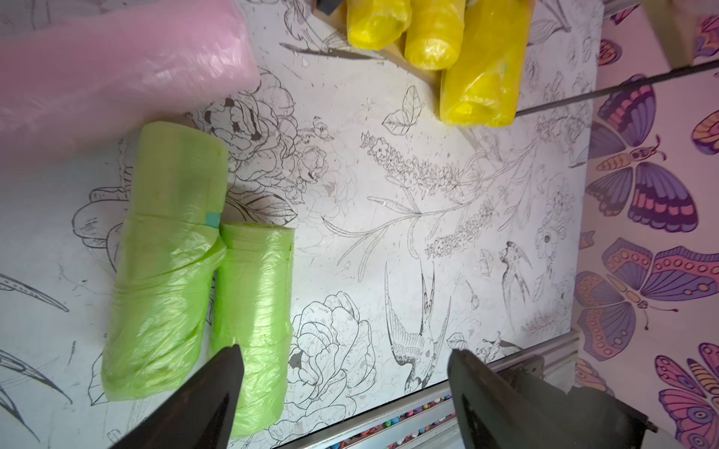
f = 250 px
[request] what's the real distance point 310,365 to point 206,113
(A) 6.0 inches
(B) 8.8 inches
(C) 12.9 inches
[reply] B
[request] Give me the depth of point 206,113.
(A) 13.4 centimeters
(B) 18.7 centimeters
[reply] B
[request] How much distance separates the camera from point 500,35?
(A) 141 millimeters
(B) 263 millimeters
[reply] B
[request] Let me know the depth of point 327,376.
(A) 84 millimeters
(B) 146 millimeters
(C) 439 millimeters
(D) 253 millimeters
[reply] D
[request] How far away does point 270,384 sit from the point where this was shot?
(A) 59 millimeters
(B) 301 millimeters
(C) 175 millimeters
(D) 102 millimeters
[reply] C
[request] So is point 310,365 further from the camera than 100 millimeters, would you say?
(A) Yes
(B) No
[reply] A
